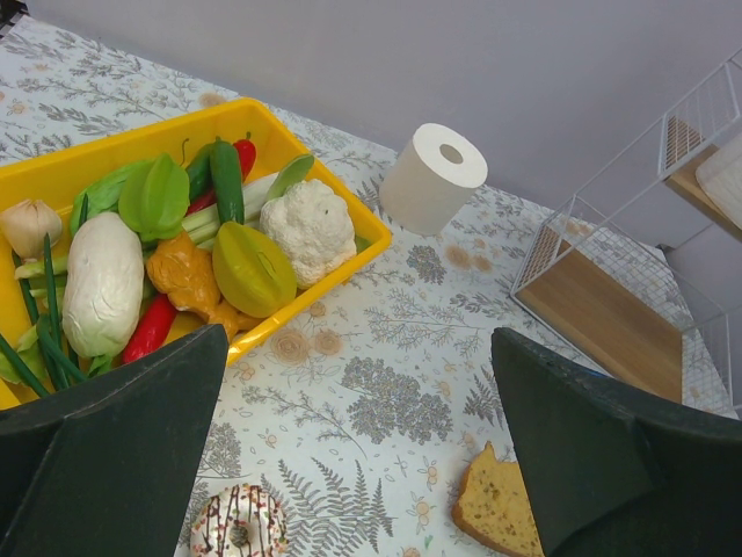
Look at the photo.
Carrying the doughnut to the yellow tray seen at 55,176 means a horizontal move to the left in the frame.
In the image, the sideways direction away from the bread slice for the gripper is left.
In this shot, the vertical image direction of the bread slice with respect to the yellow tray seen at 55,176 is down.
